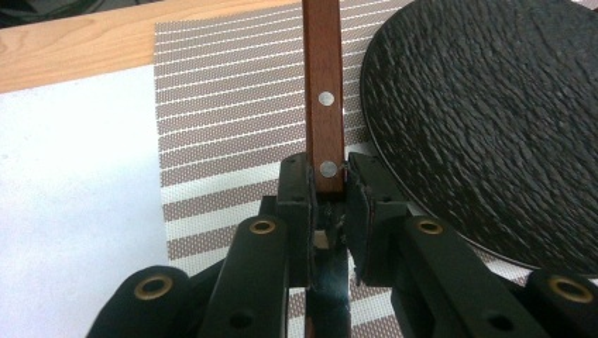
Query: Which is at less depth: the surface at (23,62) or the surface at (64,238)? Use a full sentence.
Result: Between the surface at (23,62) and the surface at (64,238), the one closer to the camera is the surface at (64,238).
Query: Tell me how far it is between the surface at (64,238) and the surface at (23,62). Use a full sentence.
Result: The actual distance between the surface at (64,238) and the surface at (23,62) is close to 6.9 inches.
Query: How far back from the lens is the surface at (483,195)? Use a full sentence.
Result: The camera's distance to the surface at (483,195) comes out to 6.9 inches.
